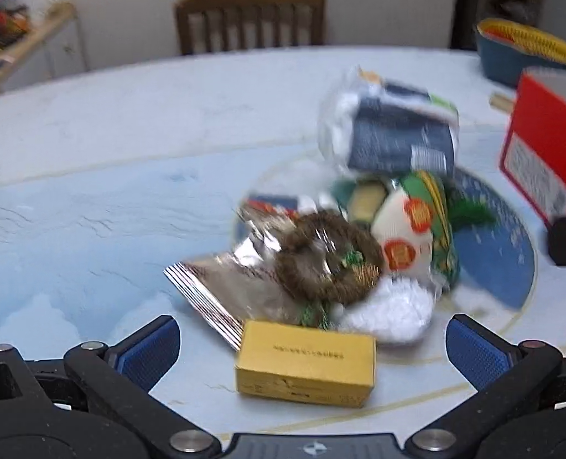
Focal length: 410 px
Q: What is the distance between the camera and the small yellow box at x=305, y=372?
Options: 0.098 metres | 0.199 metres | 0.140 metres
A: 0.199 metres
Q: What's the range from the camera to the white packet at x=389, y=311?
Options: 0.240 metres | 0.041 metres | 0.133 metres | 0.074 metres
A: 0.240 metres
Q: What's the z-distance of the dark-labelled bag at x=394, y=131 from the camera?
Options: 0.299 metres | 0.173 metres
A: 0.299 metres
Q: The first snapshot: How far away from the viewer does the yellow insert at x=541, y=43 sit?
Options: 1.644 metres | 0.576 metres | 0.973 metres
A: 0.576 metres
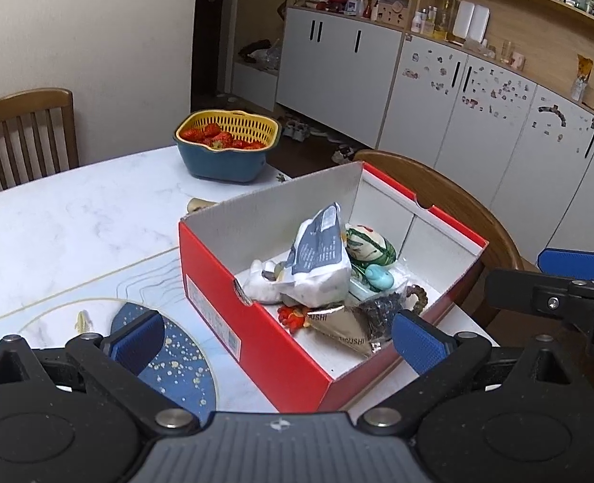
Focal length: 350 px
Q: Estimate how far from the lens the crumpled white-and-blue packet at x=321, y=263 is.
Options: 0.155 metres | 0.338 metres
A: 0.338 metres
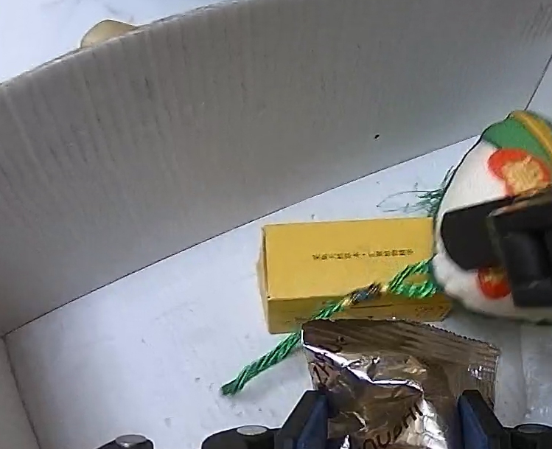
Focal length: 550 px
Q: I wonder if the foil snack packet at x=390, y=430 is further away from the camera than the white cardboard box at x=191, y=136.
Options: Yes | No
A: No
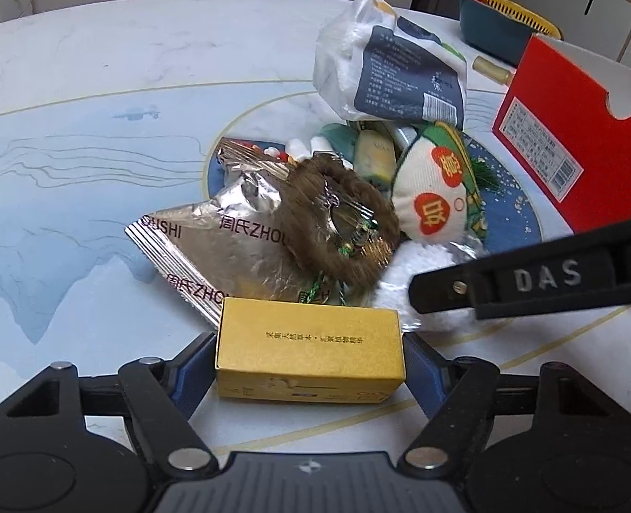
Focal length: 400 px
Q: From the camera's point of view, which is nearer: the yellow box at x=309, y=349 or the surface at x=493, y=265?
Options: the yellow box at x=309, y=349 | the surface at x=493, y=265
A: the surface at x=493, y=265
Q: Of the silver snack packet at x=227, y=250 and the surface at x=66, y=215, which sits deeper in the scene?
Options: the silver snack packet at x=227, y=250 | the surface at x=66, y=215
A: the surface at x=66, y=215
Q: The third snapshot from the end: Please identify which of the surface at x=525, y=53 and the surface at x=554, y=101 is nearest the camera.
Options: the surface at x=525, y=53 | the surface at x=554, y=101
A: the surface at x=554, y=101
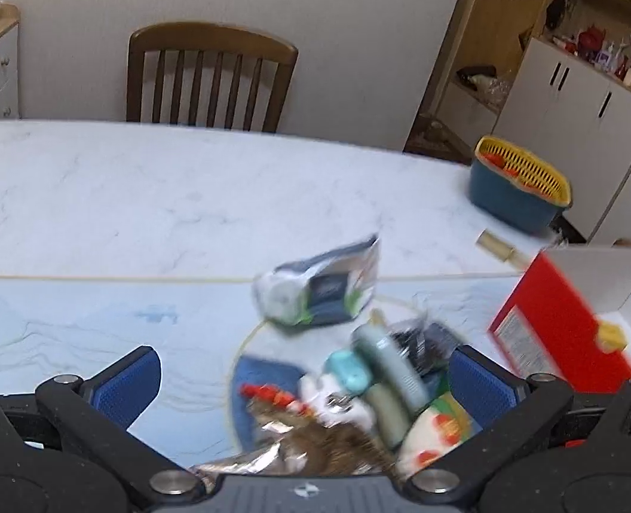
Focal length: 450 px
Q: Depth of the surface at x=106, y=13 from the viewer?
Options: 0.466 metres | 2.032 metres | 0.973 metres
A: 0.973 metres
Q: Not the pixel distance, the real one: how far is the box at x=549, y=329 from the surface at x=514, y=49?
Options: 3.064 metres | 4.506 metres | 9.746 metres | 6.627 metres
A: 3.064 metres
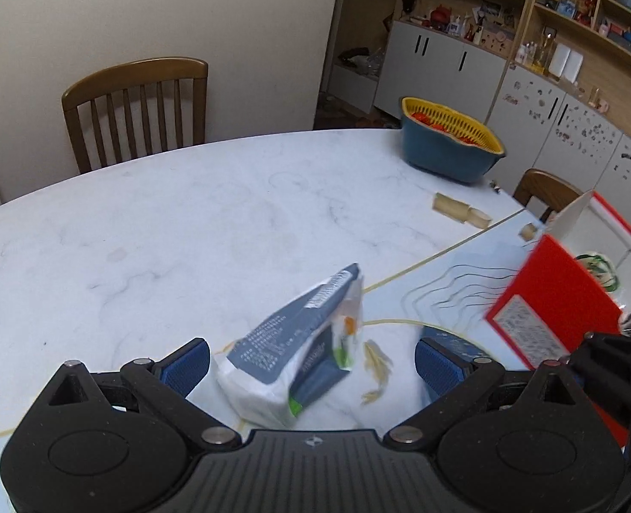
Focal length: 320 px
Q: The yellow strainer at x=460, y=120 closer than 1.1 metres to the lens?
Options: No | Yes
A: Yes
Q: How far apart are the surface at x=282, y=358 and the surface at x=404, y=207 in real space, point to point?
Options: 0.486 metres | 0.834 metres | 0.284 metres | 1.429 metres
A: 0.284 metres
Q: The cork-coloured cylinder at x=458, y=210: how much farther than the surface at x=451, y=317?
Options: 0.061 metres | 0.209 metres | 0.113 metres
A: 0.113 metres
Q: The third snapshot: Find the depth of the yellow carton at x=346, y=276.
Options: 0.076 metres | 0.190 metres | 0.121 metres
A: 0.190 metres
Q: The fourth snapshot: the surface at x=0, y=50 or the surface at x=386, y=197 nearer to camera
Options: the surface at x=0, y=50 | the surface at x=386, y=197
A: the surface at x=386, y=197
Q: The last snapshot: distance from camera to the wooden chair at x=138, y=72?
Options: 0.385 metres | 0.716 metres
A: 0.716 metres
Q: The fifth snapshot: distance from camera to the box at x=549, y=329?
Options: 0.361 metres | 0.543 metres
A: 0.361 metres
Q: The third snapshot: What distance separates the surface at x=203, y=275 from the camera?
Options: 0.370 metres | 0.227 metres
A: 0.227 metres
